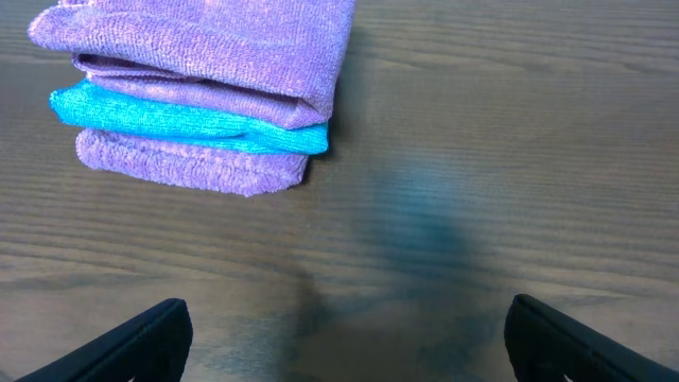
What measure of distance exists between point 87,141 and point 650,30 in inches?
17.78

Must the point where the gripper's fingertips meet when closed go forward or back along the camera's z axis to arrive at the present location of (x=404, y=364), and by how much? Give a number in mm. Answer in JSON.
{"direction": "forward", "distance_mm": 73}

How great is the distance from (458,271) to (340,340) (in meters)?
0.075

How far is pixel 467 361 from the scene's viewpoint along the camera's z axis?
16.9 centimetres

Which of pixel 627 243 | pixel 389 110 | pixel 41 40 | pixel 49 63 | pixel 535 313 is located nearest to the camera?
pixel 535 313

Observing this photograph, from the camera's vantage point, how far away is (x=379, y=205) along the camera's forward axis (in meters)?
0.216

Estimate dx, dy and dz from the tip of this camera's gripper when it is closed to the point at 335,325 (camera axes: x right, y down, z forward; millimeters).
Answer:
(-3, 36, 84)

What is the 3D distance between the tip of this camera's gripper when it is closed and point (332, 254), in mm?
104

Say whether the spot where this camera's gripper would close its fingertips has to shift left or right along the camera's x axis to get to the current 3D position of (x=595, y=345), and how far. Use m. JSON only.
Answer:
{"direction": "right", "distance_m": 0.049}

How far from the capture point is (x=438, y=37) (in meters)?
0.303

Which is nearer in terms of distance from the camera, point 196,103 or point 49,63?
point 196,103

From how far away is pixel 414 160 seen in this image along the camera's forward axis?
233 mm

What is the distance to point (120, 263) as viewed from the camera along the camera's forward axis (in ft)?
0.655

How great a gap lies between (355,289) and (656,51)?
321mm

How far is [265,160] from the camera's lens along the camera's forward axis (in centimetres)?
21.1

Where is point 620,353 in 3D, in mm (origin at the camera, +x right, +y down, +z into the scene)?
(51, 30, 62)

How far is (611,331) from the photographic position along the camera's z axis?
0.568ft

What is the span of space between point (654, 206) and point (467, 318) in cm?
14.2

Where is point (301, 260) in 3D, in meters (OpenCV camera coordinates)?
(-0.023, 0.039, 0.198)

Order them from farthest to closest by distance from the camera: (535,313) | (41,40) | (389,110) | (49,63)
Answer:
(49,63)
(389,110)
(41,40)
(535,313)

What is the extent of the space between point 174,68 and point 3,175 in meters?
0.176

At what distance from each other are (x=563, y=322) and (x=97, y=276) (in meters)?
0.226

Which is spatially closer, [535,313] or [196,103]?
[535,313]

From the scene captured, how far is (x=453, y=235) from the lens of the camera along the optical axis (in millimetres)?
203

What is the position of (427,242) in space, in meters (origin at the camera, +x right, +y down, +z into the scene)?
(0.049, 0.030, 0.201)

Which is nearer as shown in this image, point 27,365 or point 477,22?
point 27,365

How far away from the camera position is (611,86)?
0.265 m
